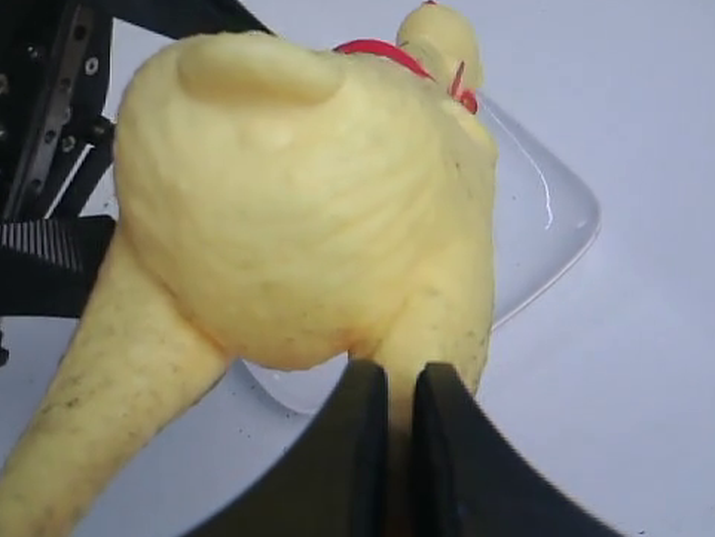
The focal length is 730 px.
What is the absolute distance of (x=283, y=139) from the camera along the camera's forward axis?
0.118m

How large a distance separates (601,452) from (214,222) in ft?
1.073

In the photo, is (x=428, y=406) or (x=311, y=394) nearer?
(x=428, y=406)

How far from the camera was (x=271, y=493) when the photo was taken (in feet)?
0.253

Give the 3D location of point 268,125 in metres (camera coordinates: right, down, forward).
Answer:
(-0.014, -0.023, 0.117)

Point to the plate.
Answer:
(556,219)

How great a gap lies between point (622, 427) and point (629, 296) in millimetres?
82

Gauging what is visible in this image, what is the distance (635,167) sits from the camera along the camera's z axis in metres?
0.486

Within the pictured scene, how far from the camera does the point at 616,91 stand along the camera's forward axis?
1.716 ft

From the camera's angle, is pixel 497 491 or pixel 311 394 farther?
pixel 311 394

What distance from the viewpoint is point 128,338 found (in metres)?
0.126

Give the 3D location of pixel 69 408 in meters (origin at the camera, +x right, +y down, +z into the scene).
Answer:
(-0.046, 0.022, 0.121)

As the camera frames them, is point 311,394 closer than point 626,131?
Yes

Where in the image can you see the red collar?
(379,49)

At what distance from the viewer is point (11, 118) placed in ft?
0.636

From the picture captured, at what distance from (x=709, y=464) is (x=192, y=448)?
10.95 inches

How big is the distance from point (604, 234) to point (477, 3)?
0.244 meters

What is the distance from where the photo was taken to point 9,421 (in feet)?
1.447

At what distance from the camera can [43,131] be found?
19.7cm
